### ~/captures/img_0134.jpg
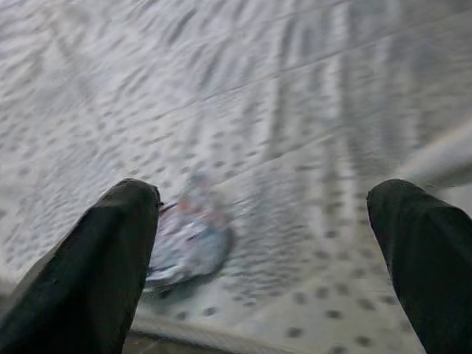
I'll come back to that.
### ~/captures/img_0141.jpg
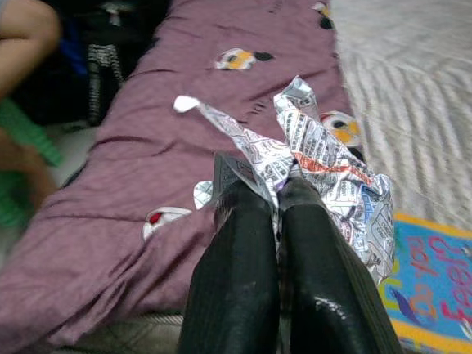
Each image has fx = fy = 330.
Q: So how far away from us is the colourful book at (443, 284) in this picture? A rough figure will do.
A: Approximately 36 centimetres.
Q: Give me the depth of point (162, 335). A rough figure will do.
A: The camera is 38 centimetres from point (162, 335).
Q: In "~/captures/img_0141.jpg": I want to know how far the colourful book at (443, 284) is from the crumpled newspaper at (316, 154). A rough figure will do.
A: They're about 34 centimetres apart.
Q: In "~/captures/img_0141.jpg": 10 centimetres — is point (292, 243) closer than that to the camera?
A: yes
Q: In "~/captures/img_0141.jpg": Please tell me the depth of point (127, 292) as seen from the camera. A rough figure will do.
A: Roughly 36 centimetres.
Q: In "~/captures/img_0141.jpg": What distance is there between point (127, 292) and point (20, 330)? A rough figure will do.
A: Straight line: 13 centimetres.
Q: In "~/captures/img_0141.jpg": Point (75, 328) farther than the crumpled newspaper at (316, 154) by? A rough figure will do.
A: by 24 centimetres
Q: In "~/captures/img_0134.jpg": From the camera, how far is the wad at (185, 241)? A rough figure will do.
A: Somewhere near 22 centimetres.
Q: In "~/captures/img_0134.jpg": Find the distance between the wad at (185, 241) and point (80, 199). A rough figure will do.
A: Around 10 centimetres, point to point.
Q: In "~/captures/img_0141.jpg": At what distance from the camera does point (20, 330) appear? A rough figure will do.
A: Roughly 38 centimetres from the viewpoint.
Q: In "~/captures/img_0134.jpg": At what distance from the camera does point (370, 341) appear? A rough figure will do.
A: Its depth is about 20 centimetres.
